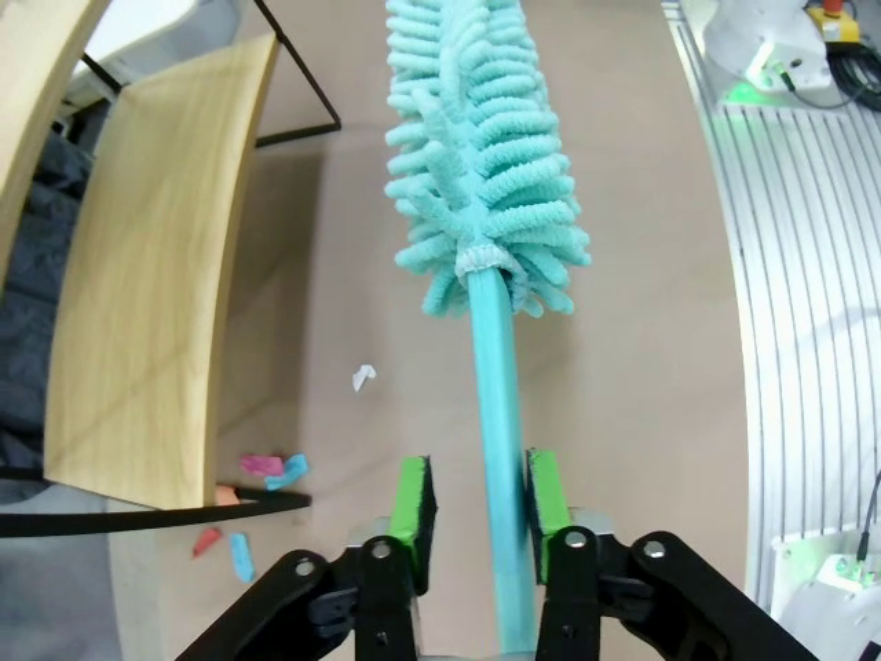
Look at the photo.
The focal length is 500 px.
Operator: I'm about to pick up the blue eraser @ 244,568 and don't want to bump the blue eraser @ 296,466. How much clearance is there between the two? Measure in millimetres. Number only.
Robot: 58
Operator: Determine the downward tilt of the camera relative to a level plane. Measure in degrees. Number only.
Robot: 72
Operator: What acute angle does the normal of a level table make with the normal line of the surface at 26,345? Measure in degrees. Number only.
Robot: 83
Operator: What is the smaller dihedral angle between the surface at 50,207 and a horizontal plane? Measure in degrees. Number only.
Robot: 84
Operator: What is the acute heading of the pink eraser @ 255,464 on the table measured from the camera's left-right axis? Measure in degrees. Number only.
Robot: 3
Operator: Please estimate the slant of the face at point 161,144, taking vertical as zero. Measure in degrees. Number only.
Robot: 90
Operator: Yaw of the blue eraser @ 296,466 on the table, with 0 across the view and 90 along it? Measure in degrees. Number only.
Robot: 36
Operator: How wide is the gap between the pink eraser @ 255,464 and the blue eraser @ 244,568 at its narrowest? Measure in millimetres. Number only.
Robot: 62
